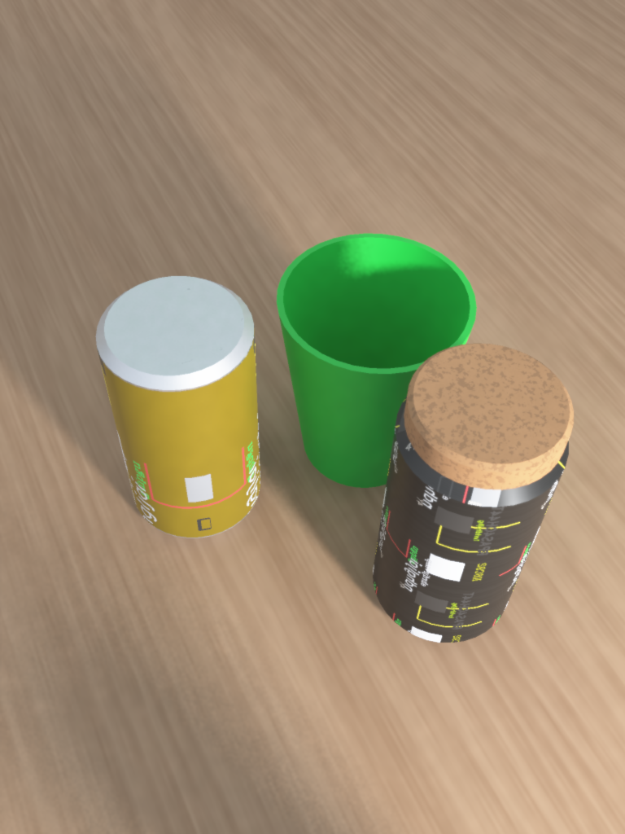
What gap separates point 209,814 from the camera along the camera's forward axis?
1.201ft

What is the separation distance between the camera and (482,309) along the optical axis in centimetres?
55.4

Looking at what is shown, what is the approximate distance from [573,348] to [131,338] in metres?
0.29

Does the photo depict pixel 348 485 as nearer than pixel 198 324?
No

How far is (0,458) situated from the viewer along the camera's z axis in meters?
0.47

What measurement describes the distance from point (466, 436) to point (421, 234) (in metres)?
0.31

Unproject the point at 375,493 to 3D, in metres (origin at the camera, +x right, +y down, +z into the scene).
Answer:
(0.033, 0.040, 0.466)

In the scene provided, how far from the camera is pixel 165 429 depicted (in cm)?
37.3

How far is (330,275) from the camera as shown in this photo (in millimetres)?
441

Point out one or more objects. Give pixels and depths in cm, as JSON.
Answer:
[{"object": "cup", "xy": [369, 327], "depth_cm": 46.9}]

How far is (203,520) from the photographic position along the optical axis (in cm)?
43.0

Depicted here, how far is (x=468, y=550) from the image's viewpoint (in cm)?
34.3

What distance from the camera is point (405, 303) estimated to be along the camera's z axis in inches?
17.81

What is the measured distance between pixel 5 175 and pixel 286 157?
20.0cm

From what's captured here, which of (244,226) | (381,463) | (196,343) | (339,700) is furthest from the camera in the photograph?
(244,226)

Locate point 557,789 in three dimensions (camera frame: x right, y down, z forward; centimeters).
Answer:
(10.3, 15.7, 37.5)

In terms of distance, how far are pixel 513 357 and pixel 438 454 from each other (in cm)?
5.4

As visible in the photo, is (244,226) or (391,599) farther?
(244,226)
